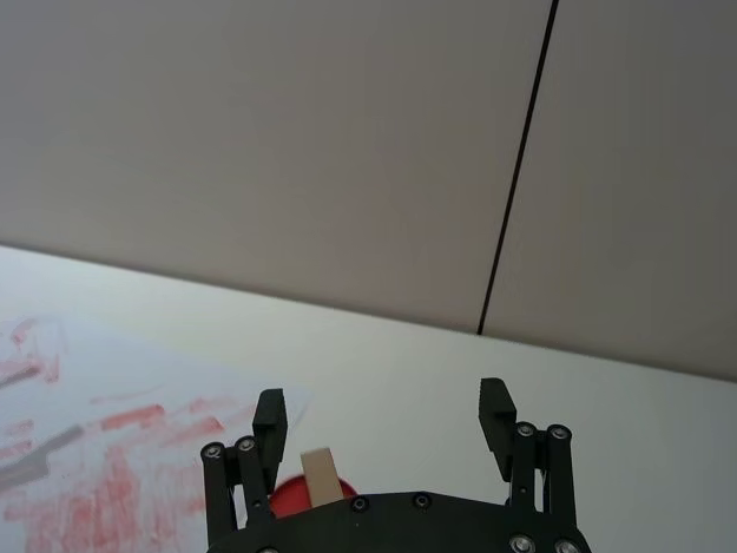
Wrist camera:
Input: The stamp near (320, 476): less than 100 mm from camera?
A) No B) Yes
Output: A
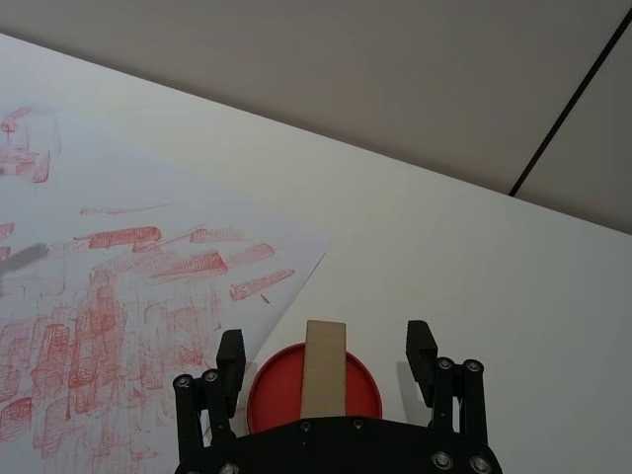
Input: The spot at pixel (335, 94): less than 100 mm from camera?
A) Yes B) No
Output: B
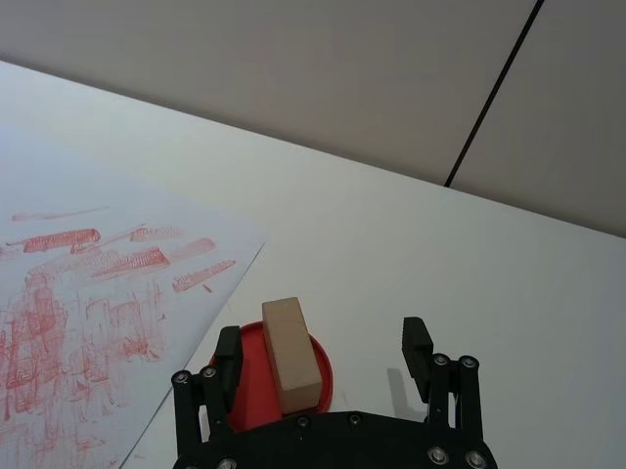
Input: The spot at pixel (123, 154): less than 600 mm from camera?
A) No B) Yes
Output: B
